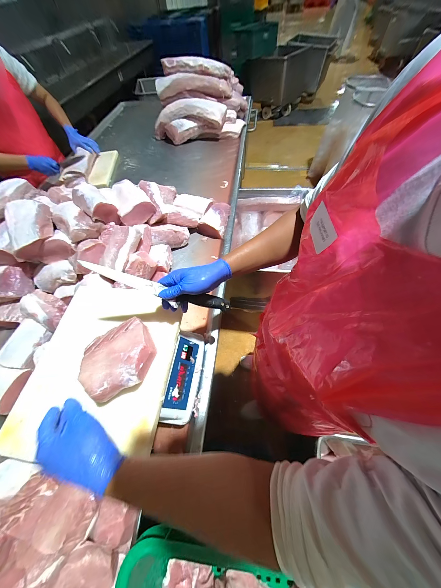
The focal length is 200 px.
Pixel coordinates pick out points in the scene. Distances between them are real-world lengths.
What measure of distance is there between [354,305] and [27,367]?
2.753ft

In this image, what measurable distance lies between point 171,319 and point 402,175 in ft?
1.45

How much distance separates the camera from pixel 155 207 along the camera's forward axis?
28.41 inches

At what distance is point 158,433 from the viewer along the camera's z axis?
0.51 m

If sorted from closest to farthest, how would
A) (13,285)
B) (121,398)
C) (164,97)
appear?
(121,398), (13,285), (164,97)

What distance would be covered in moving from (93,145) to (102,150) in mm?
66

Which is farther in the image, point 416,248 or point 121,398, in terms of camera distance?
point 121,398

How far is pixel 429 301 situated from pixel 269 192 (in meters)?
1.30

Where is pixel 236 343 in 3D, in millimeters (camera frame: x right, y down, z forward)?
(121, 366, 1465)

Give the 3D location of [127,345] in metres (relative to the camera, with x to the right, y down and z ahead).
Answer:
(-0.183, 0.102, 0.385)

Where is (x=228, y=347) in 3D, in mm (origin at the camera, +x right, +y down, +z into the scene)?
(59, 395, 1448)

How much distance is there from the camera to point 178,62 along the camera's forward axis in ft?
3.48

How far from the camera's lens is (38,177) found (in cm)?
108.7

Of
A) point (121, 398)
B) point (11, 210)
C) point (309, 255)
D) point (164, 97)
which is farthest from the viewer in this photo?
point (164, 97)

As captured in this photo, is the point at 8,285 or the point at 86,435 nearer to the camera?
the point at 86,435

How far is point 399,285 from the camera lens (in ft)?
0.45

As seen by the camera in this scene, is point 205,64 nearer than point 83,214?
No

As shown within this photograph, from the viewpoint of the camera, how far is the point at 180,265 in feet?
2.62

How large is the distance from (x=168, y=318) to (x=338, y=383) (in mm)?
390

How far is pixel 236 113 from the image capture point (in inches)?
50.40

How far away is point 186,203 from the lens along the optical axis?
2.995ft

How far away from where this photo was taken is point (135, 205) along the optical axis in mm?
656

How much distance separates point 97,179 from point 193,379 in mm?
1229
